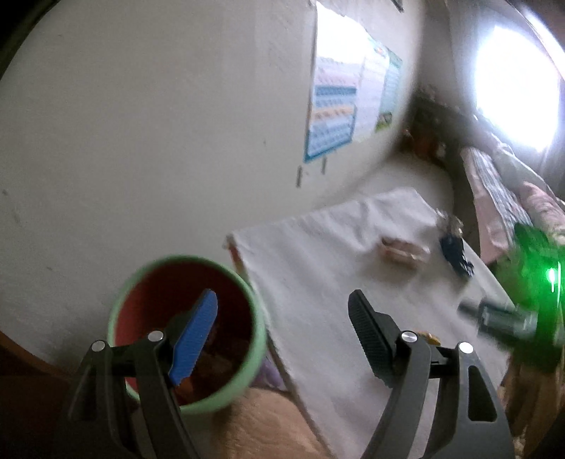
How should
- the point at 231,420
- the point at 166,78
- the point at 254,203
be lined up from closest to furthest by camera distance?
the point at 231,420, the point at 166,78, the point at 254,203

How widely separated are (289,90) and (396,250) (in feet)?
1.598

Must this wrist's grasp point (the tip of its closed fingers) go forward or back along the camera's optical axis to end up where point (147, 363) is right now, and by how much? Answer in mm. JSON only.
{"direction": "back", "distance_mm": 76}

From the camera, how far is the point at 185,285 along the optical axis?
0.344 metres

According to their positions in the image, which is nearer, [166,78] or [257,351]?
[257,351]

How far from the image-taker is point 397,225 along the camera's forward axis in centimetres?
45.5

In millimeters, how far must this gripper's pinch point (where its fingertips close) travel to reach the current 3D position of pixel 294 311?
190

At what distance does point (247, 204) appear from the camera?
0.625 metres

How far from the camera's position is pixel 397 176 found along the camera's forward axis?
5.250 feet

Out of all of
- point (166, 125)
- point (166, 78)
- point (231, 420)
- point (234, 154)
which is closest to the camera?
point (231, 420)

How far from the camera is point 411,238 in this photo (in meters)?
0.429

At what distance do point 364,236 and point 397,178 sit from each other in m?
1.455

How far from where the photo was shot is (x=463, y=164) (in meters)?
1.300

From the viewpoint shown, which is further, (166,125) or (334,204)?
(334,204)

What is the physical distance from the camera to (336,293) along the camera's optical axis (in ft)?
1.083

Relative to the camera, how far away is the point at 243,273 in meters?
0.350

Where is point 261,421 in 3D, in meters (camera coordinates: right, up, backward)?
(-0.024, -0.199, -0.175)

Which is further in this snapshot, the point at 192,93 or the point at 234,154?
the point at 234,154

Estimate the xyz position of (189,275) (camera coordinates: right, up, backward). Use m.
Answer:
(-0.155, -0.061, -0.333)

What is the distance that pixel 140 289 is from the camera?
298 millimetres

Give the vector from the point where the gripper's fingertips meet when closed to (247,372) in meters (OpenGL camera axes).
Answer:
(-0.040, -0.113, -0.076)

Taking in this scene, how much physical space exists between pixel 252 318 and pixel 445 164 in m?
2.633

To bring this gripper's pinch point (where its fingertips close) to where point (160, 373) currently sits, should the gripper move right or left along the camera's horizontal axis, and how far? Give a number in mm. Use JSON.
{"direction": "left", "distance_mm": 40}

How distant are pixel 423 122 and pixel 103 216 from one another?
2.777 metres

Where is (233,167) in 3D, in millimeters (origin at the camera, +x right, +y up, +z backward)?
(-122, 175, -510)

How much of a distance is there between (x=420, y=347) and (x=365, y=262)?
0.330 metres

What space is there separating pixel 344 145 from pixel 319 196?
0.900 ft
